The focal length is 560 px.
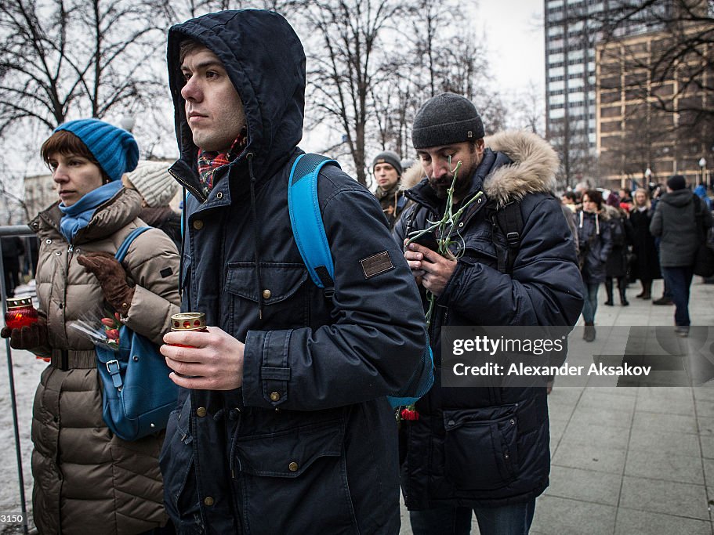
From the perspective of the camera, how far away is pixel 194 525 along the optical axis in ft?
5.10

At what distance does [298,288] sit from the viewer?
1419mm

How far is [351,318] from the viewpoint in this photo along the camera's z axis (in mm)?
1349

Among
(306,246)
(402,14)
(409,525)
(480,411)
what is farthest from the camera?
(402,14)

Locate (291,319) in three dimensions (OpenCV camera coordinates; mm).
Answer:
(-168, 134, 1436)

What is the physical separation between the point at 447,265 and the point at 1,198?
2025 cm

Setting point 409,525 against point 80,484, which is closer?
point 80,484

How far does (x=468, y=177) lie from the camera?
2.40m

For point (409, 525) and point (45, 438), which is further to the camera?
point (409, 525)

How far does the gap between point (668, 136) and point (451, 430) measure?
59.1 m

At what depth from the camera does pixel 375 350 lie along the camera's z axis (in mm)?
1327

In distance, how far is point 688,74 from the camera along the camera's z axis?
32.3 metres

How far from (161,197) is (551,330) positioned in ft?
9.28

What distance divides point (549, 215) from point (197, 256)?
1371 millimetres

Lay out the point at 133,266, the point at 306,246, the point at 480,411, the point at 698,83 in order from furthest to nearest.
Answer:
the point at 698,83
the point at 133,266
the point at 480,411
the point at 306,246

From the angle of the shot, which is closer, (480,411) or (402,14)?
(480,411)

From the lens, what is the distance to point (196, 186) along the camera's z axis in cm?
159

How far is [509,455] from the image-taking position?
2.08 meters

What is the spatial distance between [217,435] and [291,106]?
2.98ft

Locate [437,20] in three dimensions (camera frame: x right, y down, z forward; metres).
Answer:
(2.06, -6.30, 14.26)

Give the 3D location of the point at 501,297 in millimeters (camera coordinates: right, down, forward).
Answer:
(535, 110, 2061)

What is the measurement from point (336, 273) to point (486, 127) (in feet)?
57.2

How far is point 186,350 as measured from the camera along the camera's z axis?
1.27 metres
